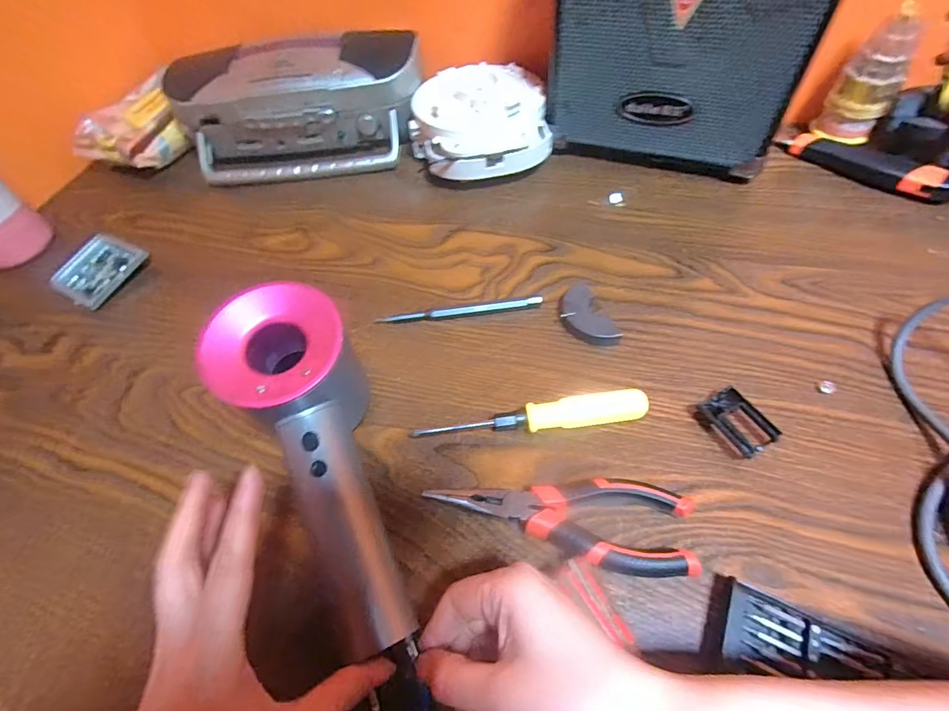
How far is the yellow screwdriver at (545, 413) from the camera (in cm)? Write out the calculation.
Edge pixels: (412, 433), (649, 402)
Actual span across the line of sight ≈ 16.3 cm
Span in the image = √((649 - 412)² + (433 - 402)²) = 239 px
Focal length ≈ 450 px
Depth = focal length × actual span / span in the image = 450 × 16.3 / 239 = 30.7 cm
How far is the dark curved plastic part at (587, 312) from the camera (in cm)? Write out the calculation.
Edge pixels: (571, 286), (614, 344)
Actual span across the line of sight ≈ 5.7 cm
Span in the image = √((614 - 571)² + (344 - 286)²) = 72 px
Depth = focal length × actual span / span in the image = 450 × 5.7 / 72 = 35.6 cm
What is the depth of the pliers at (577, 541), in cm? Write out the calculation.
Edge pixels: (422, 493), (700, 573)
Actual span across the line of sight ≈ 17.5 cm
Span in the image = √((700 - 422)² + (573 - 493)²) = 289 px
Depth = focal length × actual span / span in the image = 450 × 17.5 / 289 = 27.2 cm
